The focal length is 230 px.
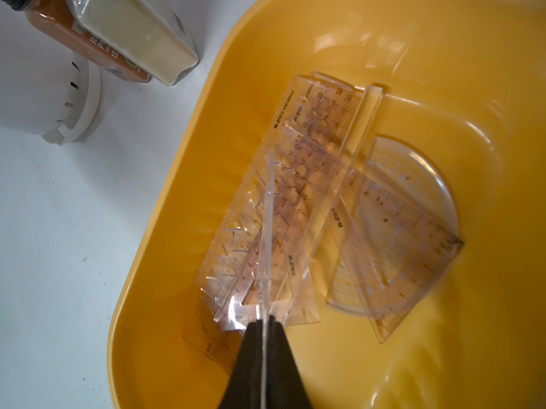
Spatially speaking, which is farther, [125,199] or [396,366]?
[125,199]

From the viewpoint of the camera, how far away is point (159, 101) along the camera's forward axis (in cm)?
21.6

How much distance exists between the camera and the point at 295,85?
0.485 ft

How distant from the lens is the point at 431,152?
0.130 metres

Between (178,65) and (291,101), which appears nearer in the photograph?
(291,101)

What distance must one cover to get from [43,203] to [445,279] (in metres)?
0.420

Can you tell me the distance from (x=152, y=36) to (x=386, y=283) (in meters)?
0.224

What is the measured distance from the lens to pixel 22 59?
7.35 inches

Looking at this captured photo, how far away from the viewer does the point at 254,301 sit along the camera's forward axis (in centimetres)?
15.4

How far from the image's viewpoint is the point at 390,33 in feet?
0.352

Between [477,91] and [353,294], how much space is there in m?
0.116

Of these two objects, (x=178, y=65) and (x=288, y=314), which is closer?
(x=288, y=314)

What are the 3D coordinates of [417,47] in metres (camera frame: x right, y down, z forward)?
(0.067, -0.068, 0.110)

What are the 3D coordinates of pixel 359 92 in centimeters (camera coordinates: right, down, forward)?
(5.1, -6.3, 14.1)

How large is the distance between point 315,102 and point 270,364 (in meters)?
0.132

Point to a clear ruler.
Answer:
[268,219]

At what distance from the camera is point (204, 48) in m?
0.201

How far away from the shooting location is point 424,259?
0.131m
